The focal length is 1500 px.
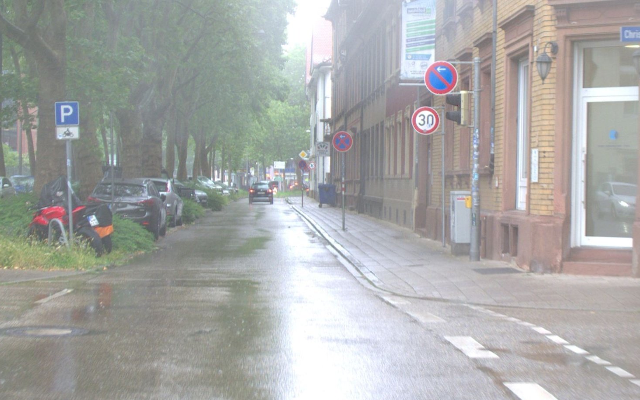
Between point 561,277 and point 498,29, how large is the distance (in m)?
7.78

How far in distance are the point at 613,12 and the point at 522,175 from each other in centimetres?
440

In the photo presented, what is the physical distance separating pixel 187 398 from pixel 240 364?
1.54 m

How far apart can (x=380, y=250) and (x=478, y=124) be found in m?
3.42

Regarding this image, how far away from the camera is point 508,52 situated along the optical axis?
26.6m

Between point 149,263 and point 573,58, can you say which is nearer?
point 573,58

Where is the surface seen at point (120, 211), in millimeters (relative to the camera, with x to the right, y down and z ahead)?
(-3907, 225, 29275)

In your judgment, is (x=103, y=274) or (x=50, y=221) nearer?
(x=103, y=274)

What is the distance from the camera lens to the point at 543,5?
23.3 metres

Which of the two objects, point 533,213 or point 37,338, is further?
point 533,213

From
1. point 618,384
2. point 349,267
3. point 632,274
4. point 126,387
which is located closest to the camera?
point 126,387

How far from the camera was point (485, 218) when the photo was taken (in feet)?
85.1

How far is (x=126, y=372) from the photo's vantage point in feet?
36.6

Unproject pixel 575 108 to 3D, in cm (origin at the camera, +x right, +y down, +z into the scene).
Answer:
(372, -132, 2193)

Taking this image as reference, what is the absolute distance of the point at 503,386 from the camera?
10.8m

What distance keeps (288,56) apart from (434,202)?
3992 cm

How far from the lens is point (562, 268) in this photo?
2192cm

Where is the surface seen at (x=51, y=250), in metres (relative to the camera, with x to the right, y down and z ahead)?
(-4.71, 0.88, 26.22)

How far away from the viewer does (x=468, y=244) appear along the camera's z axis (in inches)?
1123

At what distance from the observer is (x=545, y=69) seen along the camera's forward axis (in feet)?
75.5

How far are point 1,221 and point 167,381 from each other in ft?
65.3

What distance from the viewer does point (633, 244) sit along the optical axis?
21.7 meters

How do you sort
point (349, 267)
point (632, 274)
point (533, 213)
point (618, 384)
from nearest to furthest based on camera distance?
point (618, 384)
point (632, 274)
point (533, 213)
point (349, 267)
